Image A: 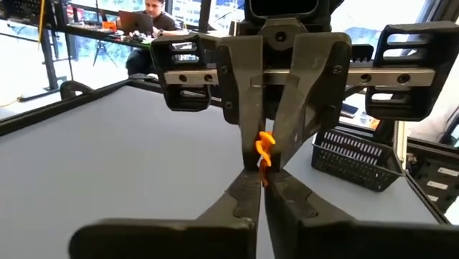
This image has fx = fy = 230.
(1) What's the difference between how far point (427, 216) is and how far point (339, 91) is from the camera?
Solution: about 24.3 cm
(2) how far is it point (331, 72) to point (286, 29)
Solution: about 4.1 cm
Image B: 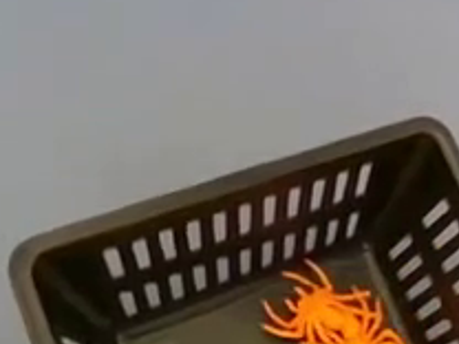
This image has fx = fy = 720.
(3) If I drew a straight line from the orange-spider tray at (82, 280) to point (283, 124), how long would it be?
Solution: about 9.5 cm
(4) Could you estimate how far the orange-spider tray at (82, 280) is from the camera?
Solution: about 17.6 cm
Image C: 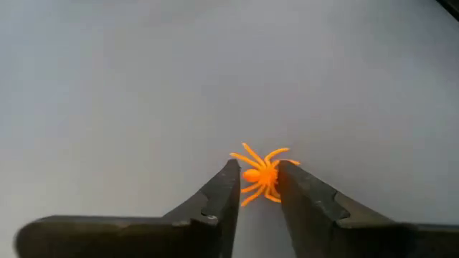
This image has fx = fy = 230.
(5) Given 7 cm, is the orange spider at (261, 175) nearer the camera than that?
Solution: nope
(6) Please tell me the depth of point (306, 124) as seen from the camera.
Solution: about 11.4 cm
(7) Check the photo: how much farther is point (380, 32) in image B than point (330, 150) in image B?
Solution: about 8.3 cm
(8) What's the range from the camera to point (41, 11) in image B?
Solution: about 25.6 cm
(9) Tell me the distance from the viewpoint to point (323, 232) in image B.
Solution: about 20.4 cm
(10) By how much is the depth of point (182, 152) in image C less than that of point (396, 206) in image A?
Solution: 25.1 cm
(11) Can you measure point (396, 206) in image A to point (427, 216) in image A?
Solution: about 4.7 cm
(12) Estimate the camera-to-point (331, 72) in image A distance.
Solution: about 12.8 cm
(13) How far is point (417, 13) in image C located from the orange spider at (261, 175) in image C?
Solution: about 11.0 cm
